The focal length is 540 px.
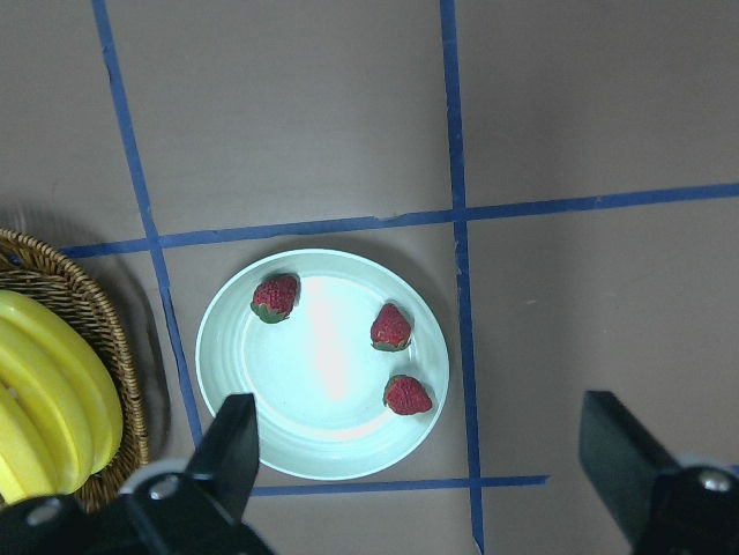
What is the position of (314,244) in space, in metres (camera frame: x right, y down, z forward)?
(-0.049, -0.024, 0.414)

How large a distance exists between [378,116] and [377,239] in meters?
0.090

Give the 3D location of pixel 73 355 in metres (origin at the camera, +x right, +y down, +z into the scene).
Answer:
(-0.233, 0.061, 0.412)

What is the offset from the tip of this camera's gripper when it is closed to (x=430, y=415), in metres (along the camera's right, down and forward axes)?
(0.029, 0.072, 0.268)

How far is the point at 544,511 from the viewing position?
46.9cm

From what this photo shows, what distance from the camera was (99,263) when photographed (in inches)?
16.96

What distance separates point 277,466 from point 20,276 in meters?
0.258

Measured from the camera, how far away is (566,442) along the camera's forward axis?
447 millimetres

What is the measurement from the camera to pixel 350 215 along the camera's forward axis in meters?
0.405

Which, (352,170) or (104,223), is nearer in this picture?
(352,170)

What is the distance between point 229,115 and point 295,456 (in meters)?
0.276

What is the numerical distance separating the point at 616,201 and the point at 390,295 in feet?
0.579

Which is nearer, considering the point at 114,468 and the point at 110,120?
the point at 110,120

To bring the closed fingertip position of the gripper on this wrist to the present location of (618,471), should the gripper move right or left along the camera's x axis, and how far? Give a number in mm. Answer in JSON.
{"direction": "right", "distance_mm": 43}

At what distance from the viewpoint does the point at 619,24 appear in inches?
14.00

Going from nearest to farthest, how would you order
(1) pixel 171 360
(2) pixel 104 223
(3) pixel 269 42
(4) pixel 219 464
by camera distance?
1. (4) pixel 219 464
2. (3) pixel 269 42
3. (2) pixel 104 223
4. (1) pixel 171 360

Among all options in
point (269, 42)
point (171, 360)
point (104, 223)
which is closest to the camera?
point (269, 42)

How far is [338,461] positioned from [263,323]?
0.132m

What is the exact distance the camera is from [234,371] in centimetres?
43.9

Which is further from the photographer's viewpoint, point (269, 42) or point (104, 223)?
point (104, 223)

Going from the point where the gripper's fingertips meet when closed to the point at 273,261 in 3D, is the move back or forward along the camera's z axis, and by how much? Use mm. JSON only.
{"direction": "forward", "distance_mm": 242}

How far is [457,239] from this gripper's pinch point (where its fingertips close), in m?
0.258

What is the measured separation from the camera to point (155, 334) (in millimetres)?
446

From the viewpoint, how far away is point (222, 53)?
1.243 ft

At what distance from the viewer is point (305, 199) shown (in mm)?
404

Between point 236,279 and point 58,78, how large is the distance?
195 millimetres

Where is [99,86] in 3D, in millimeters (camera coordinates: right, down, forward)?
(-202, -138, 391)
